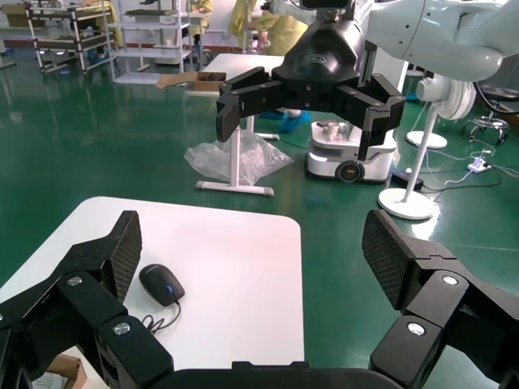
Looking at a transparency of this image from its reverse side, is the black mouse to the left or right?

right

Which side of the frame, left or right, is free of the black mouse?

right

